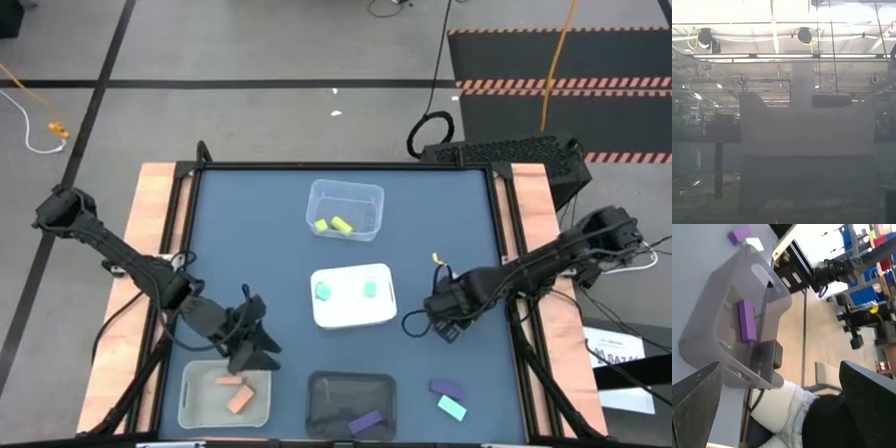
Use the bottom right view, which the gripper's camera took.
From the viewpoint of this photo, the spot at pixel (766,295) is 39 centimetres away.
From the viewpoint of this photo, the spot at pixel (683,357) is 25 centimetres away.
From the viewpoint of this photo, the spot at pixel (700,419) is 8 centimetres away.
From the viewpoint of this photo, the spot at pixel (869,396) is 8 centimetres away.
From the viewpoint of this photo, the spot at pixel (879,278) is 321 centimetres away.
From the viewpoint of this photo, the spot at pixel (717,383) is 9 centimetres away.
